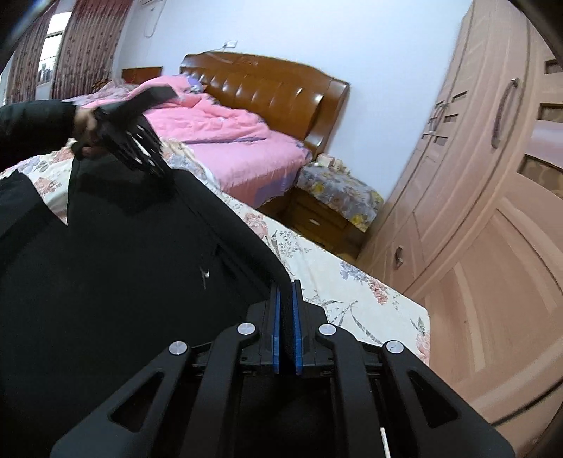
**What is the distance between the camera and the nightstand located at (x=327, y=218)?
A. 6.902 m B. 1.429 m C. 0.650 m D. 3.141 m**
B

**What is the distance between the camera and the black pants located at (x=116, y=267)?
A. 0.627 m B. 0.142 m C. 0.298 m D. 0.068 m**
B

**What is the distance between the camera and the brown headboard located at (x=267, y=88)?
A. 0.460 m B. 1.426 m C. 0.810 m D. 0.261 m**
B

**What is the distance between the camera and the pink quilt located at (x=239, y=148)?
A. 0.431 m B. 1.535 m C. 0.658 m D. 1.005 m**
D

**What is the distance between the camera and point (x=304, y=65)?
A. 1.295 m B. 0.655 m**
A

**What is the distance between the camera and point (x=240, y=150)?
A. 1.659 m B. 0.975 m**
B

